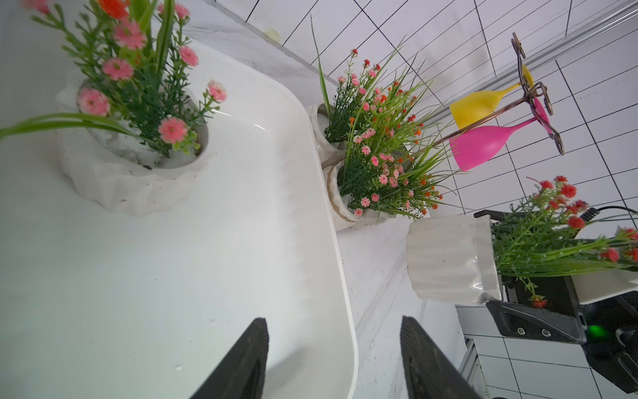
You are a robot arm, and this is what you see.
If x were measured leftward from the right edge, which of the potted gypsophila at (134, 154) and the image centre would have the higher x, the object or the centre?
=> The object.
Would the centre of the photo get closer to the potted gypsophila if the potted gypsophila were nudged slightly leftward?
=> No.
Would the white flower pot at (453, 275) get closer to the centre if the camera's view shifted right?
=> Yes.
